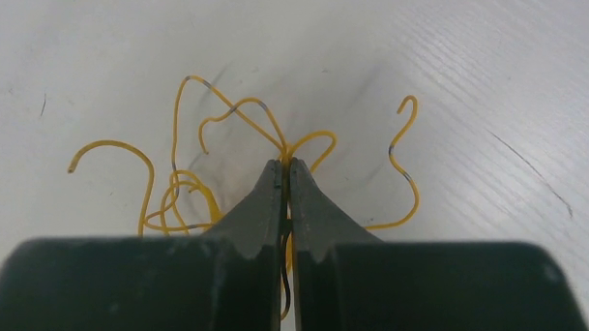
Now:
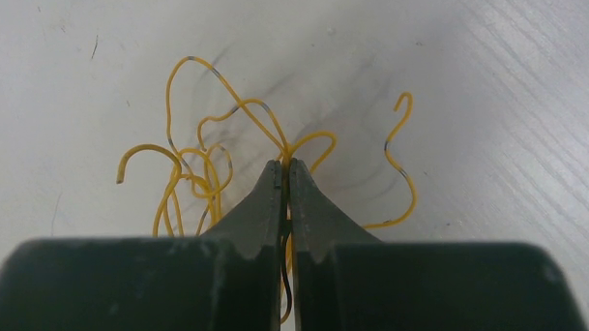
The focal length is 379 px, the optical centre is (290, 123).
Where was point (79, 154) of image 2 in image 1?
[30, 210]
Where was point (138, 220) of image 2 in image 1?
hidden
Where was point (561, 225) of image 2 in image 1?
[457, 205]
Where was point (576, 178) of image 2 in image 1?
[461, 164]
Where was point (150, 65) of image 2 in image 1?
[96, 116]
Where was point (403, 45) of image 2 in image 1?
[313, 73]
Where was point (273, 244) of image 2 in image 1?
on the gripper
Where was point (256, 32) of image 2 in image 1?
[190, 76]
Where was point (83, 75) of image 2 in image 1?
[31, 133]
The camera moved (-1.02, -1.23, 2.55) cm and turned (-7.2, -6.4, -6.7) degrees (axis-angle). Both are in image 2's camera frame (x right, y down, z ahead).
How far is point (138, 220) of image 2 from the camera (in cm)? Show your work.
Same point in image 1: hidden, so can't triangulate
Depth by eye ≈ 21.4 cm
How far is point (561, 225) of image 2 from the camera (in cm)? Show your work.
Same point in image 1: (457, 205)
Lens distortion: small
Without the rotation = (457, 205) rotated by (7.2, 6.4, 6.7) degrees = (497, 181)
Parallax in x = 497 - 561 = -64 px
Pixels from centre = 497 - 290 = 207 px
Depth = (focal length * move right - pixels from centre * move ahead) / parallax = (379 * (-1.02) - 207 * 2.55) / (-64) = (-386.58 - 527.85) / (-64) = -914.43 / (-64) = 14.3 cm
